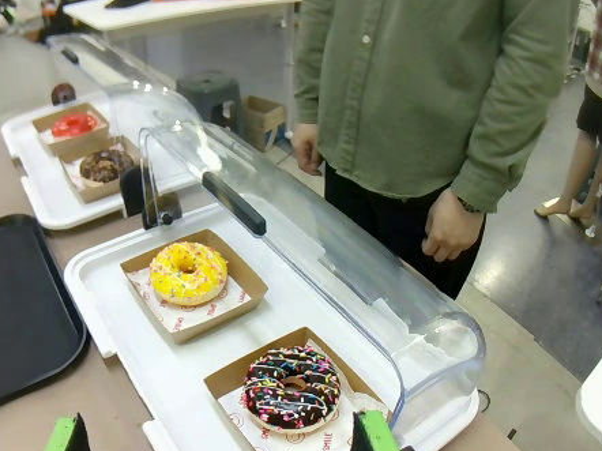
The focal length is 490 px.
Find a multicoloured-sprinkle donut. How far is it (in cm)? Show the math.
Pixel: (292, 394)
Endpoints: (242, 391), (339, 386)
Size in the image = √((339 − 242)² + (391 − 386)²) = 97 px
Real size ≈ 9.2 cm
Depth = focal length × real size / size in the image = 490 × 9.2 / 97 = 46.5 cm
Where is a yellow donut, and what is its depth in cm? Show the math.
Pixel: (188, 271)
Endpoints: (150, 273), (226, 273)
Size in the image = 226 − 150 = 76 px
Real size ≈ 9.1 cm
Depth = focal length × real size / size in the image = 490 × 9.1 / 76 = 58.7 cm
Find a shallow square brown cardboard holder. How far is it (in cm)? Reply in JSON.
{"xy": [243, 273], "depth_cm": 59.5}
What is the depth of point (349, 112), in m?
0.698
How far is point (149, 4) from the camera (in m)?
1.655
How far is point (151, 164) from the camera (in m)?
0.632
